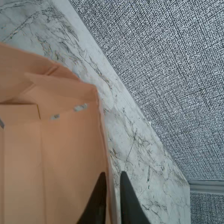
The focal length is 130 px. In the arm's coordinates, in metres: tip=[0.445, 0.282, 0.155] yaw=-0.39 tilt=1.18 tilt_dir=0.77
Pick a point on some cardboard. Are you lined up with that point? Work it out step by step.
Cardboard: at (18, 155)
Spot straight below the gripper: (49, 184)
Offset right in the picture ≈ -0.046 m
Offset up in the picture ≈ 0.029 m
Picture right, in the arm's axes = (cos(yaw), sin(yaw)) = (cos(-0.39), sin(-0.39)) = (0.925, -0.380)
Picture up, in the arm's axes = (-sin(yaw), cos(yaw)) = (0.380, 0.925)
Move = offset right · picture right + offset up · picture up = -0.046 · (0.925, -0.380) + 0.029 · (0.380, 0.925) = (-0.032, 0.044) m
Target = tip + move = (0.445, 0.282) + (-0.032, 0.044) = (0.413, 0.326) m
Distance to move = √((-0.032)² + 0.044²) = 0.054 m
Lined up (within 0.02 m)? 0.054 ≥ 0.02, so no
